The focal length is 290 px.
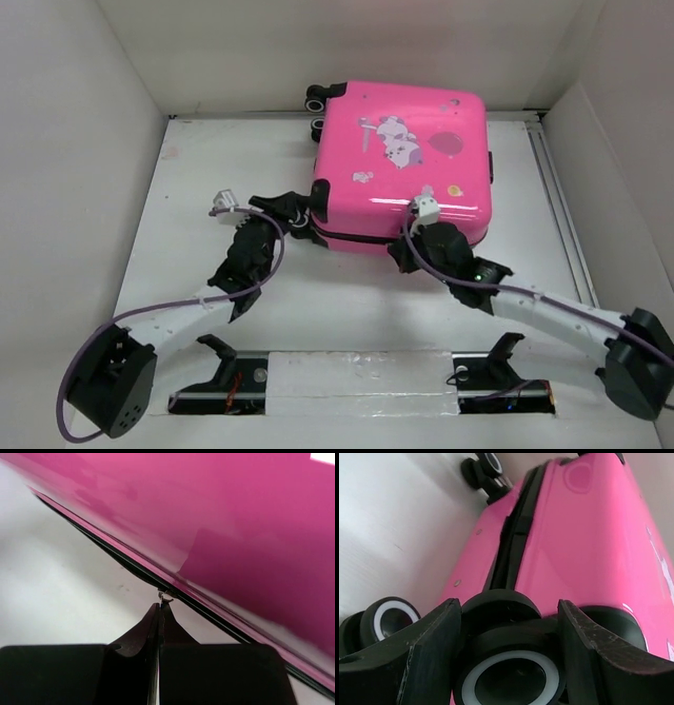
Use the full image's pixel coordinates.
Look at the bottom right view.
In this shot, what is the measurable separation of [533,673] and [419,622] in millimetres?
54

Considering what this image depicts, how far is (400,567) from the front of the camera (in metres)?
0.32

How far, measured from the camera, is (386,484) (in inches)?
13.36

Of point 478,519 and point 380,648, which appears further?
point 478,519

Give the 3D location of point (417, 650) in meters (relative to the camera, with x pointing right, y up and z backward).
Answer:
(-0.026, -0.021, -0.087)

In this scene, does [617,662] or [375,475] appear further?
[375,475]

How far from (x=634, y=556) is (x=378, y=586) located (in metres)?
0.25

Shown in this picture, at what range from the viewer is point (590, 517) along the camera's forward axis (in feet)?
0.83

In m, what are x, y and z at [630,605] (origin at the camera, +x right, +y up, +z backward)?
(0.081, -0.018, -0.183)

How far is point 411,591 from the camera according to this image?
32.5cm

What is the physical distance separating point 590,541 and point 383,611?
180mm

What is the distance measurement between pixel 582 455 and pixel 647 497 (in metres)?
0.32

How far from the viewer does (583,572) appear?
0.679 ft

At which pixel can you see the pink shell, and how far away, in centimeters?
[593, 541], 22.7 centimeters

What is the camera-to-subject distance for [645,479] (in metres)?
0.56

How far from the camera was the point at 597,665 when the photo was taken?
0.08 m

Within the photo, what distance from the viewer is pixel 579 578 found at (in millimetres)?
205

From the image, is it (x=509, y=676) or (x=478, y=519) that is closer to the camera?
(x=509, y=676)
